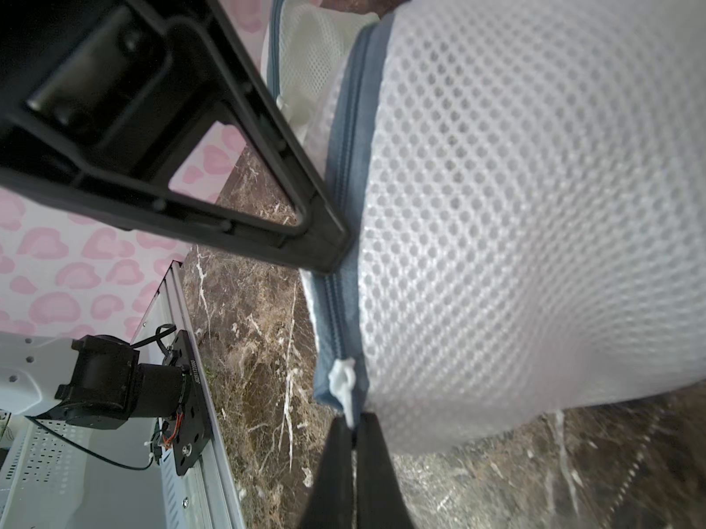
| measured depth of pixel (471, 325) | 75 millimetres |
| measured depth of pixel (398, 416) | 86 millimetres |
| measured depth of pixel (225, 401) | 360 millimetres |
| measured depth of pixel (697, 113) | 65 millimetres |
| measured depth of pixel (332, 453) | 77 millimetres |
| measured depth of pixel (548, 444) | 159 millimetres |
